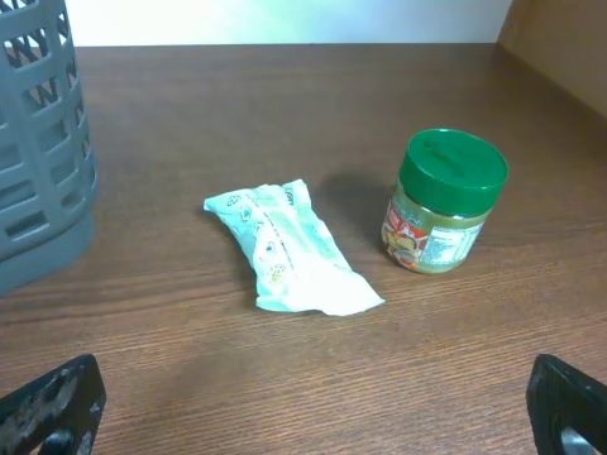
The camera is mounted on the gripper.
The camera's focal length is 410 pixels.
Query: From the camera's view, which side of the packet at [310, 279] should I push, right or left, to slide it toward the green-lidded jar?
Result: left
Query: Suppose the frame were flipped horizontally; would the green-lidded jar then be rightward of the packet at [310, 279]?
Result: no
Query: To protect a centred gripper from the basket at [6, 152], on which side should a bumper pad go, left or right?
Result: left
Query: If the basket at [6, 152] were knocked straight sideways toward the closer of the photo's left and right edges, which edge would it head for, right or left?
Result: left
